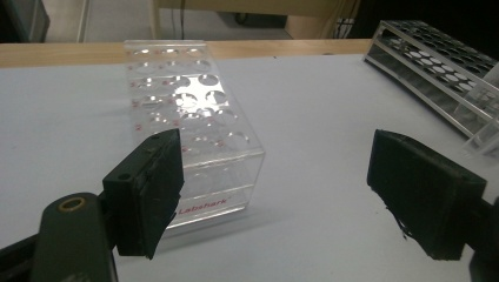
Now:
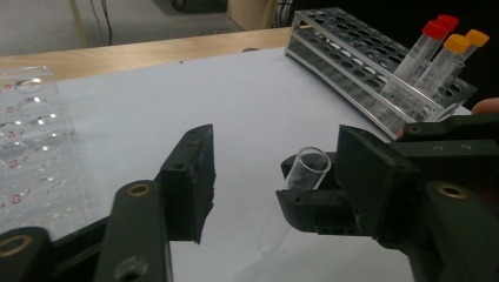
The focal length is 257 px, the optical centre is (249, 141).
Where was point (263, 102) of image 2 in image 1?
[346, 97]
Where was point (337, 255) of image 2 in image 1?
hidden
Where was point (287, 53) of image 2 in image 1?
[366, 59]
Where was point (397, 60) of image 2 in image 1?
[484, 68]
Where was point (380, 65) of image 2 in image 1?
[468, 71]
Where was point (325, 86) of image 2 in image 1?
[403, 90]
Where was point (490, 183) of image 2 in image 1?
out of view
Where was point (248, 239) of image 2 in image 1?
[344, 198]
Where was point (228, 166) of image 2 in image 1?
[322, 141]
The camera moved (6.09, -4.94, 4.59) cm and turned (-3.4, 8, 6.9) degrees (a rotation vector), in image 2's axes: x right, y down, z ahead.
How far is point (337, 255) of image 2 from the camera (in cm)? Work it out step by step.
In image 1: hidden, so can't triangulate
Depth ~ 21.4 cm
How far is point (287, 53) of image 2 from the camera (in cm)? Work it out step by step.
In image 1: (366, 59)
Lens distortion: small
Corrected for the turn = (366, 59) rotated by (3.4, -8, -6.9) degrees = (316, 35)
Disparity in x = 316 - 287 = 29 px
Pixels from centre = 316 - 249 = 67 px
Depth = (focal length * move right - pixels from centre * move ahead) / disparity = (257 * 6.09 - 67 * 4.59) / 29 = (1565.13 - 307.53) / 29 = 1257.6 / 29 = 43.4 cm
